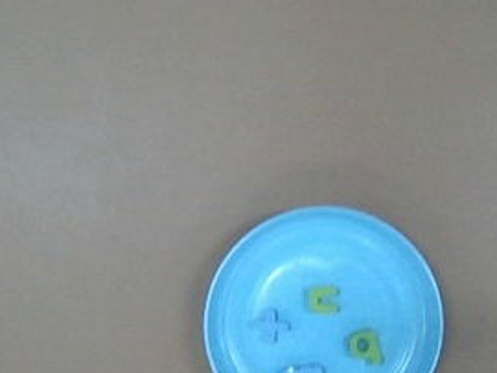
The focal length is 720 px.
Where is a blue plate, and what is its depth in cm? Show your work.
Pixel: (324, 316)
Endpoints: (205, 326), (442, 326)
Size in the image = 442 − 205 = 237 px
Actual size ≈ 19.9 cm
Distance = focal length × actual size ÷ size in the image = 720 × 19.9 ÷ 237 = 60.5 cm
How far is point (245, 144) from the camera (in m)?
0.611
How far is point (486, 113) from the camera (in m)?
0.612
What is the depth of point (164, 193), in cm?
61.3
